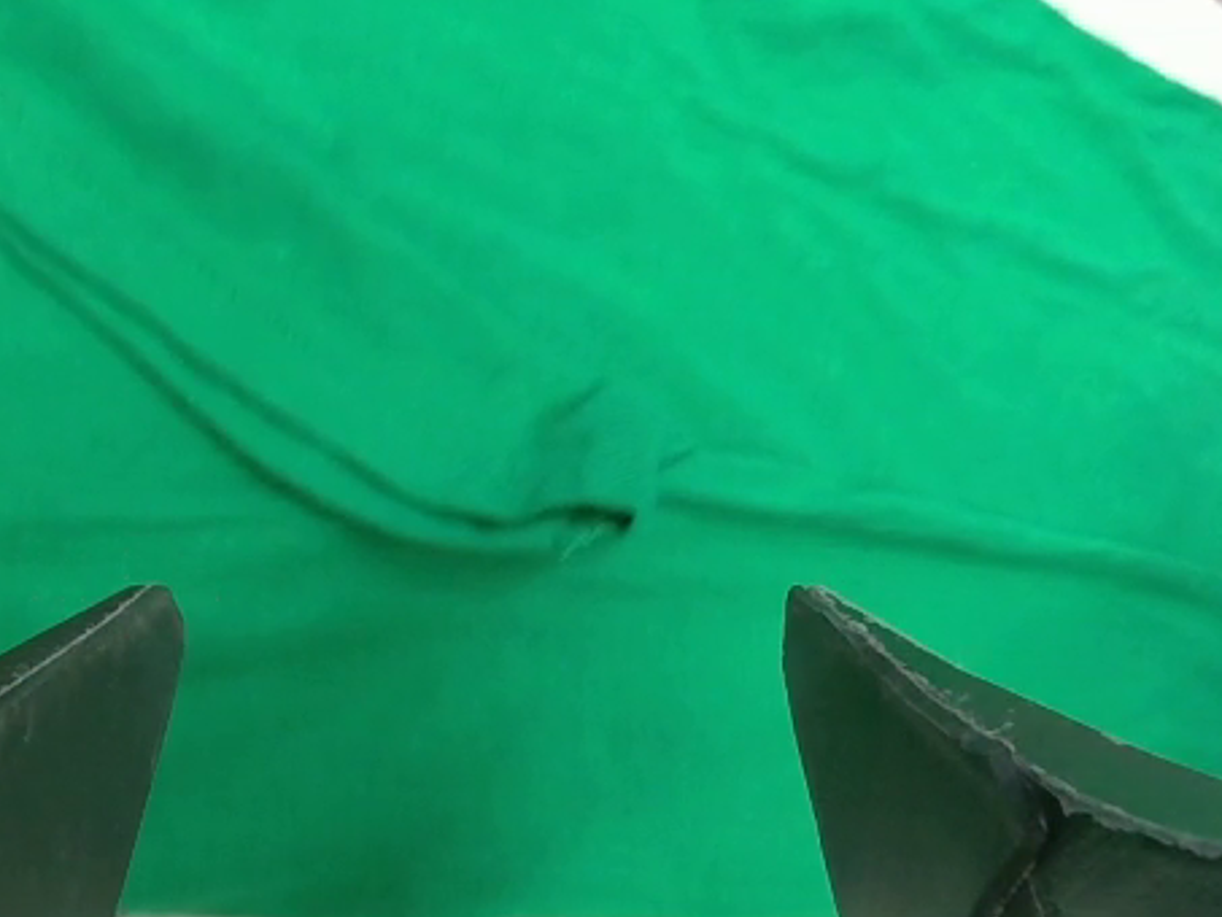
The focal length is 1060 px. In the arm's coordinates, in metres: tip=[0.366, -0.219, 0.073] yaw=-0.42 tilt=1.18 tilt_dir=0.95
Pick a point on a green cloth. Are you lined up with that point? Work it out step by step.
Green cloth: pixel (468, 233)
Spot straight below the gripper: (346, 650)
Error right in the image ≈ 0.022 m
Error up in the image ≈ 0.093 m
Image right, in the arm's axes = (cos(yaw), sin(yaw)) = (cos(-0.42), sin(-0.42)) = (0.913, -0.408)
Image up, in the arm's axes = (-sin(yaw), cos(yaw)) = (0.408, 0.913)
Move = error right * image right + error up * image up = 0.022 * (0.913, -0.408) + 0.093 * (0.408, 0.913) = (0.058, 0.076) m
Goal = tip + move = (0.366, -0.219) + (0.058, 0.076) = (0.424, -0.143) m
Distance to move = sqrt(0.058^2 + 0.076^2) = 0.096 m
Lined up (within 0.02 m)? 0.096 >= 0.02, so no
